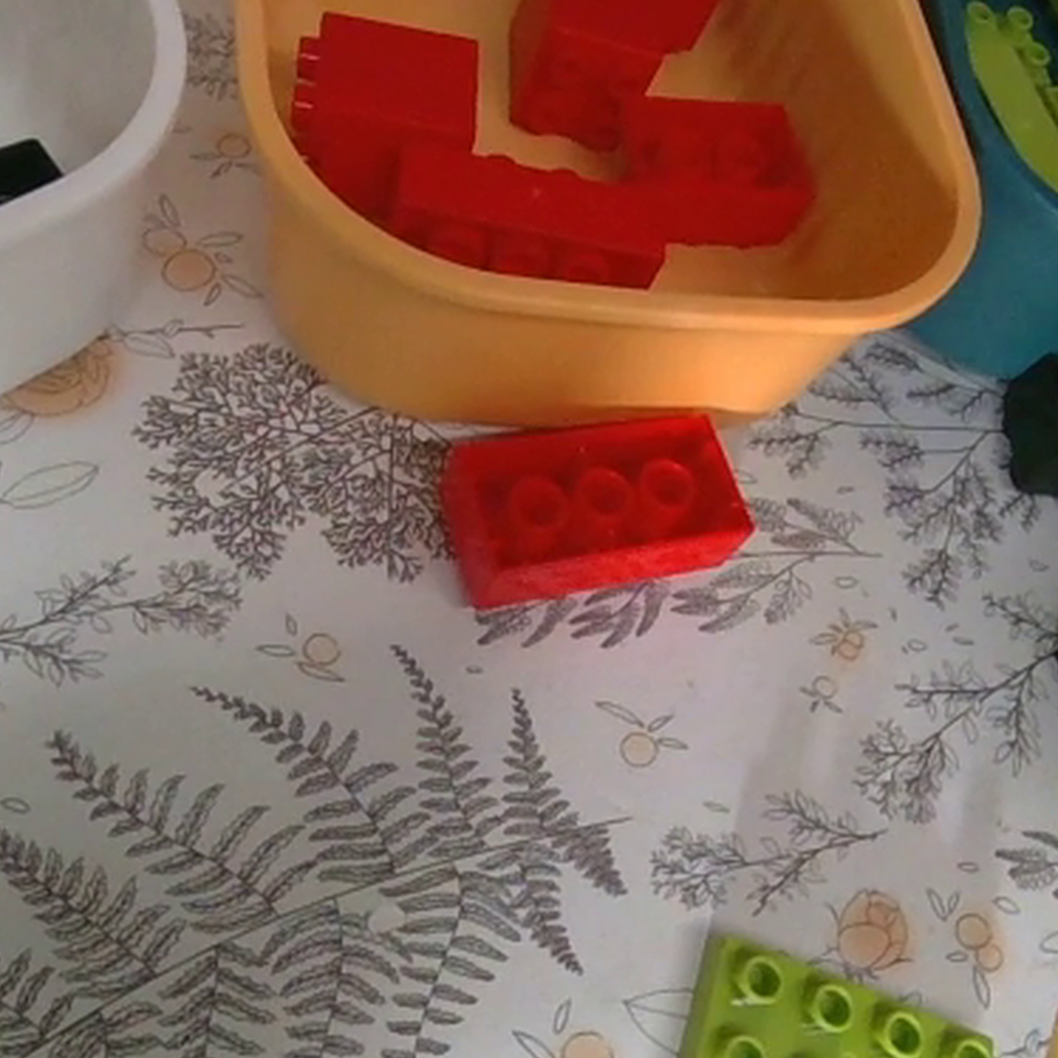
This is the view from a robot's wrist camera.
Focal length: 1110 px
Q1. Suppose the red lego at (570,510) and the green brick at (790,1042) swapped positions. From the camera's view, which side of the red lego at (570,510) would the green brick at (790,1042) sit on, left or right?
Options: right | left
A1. left

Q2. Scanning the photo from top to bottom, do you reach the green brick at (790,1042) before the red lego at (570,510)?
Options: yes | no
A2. no

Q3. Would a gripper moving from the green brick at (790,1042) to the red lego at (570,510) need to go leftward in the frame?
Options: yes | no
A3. yes

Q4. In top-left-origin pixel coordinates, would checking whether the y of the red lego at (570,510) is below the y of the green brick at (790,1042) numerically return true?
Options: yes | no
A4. yes

